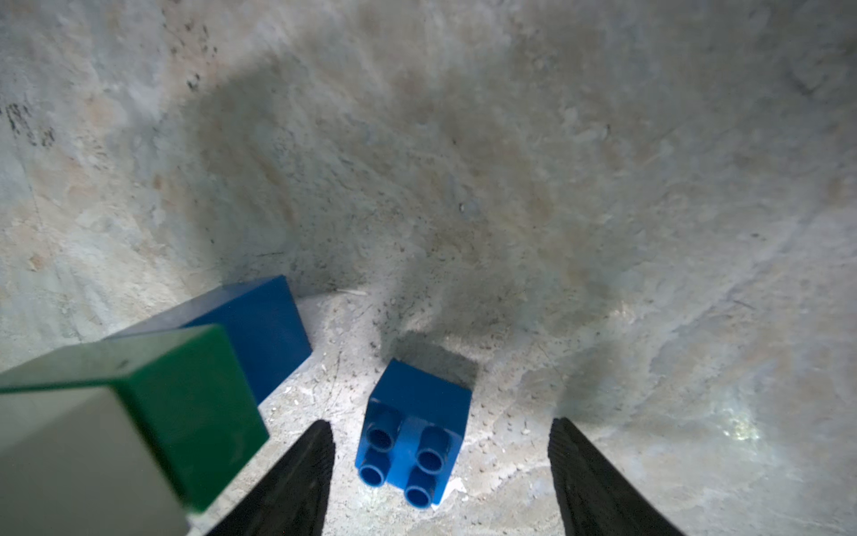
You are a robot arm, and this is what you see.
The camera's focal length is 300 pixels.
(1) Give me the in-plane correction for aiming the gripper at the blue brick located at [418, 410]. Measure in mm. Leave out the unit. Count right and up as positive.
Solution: (-6, +8)
